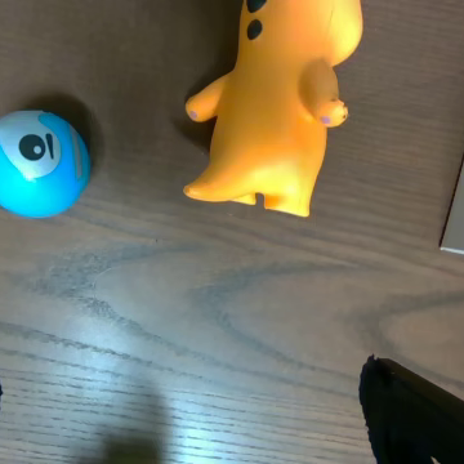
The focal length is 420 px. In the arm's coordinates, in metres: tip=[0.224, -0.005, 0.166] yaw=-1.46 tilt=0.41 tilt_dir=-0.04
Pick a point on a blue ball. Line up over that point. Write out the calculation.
Blue ball: pixel (34, 156)
Where the gripper would land: (156, 269)
Error right in the image ≈ -0.062 m
Error up in the image ≈ 0.064 m
Image right, in the arm's axes = (cos(yaw), sin(yaw)) = (cos(-1.46), sin(-1.46)) = (0.111, -0.994)
Image up, in the arm's axes = (-sin(yaw), cos(yaw)) = (0.994, 0.111)
Move = error right × image right + error up × image up = -0.062 × (0.111, -0.994) + 0.064 × (0.994, 0.111) = (0.057, 0.069) m
Target = tip + move = (0.224, -0.005) + (0.057, 0.069) = (0.281, 0.064) m
Distance to move = √(0.057² + 0.069²) = 0.089 m
Lined up already (within 0.02 m)? 0.089 ≥ 0.02, so no
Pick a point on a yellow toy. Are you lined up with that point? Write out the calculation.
Yellow toy: pixel (273, 102)
Where the gripper would land: (156, 269)
Error right in the image ≈ 0.057 m
Error up in the image ≈ 0.093 m
Image right, in the arm's axes = (cos(yaw), sin(yaw)) = (cos(-1.46), sin(-1.46)) = (0.111, -0.994)
Image up, in the arm's axes = (-sin(yaw), cos(yaw)) = (0.994, 0.111)
Move = error right × image right + error up × image up = 0.057 × (0.111, -0.994) + 0.093 × (0.994, 0.111) = (0.099, -0.046) m
Target = tip + move = (0.224, -0.005) + (0.099, -0.046) = (0.323, -0.051) m
Distance to move = √(0.099² + (-0.046)²) = 0.109 m
Lined up (within 0.02 m)? 0.109 ≥ 0.02, so no
